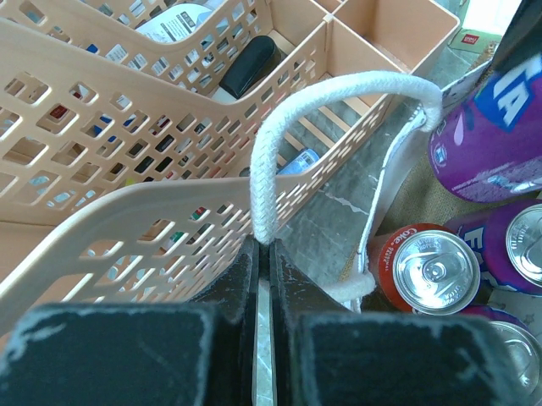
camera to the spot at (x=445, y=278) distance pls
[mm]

The spot at (x=445, y=278) sits about 209 mm away.

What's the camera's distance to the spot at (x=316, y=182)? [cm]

Looks like 30.9 cm.

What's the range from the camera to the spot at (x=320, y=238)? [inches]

Maybe 13.2 in.

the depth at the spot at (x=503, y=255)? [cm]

About 21.0 cm.

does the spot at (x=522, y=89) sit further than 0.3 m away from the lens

No.

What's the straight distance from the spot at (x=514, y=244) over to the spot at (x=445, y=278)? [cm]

4.9 cm

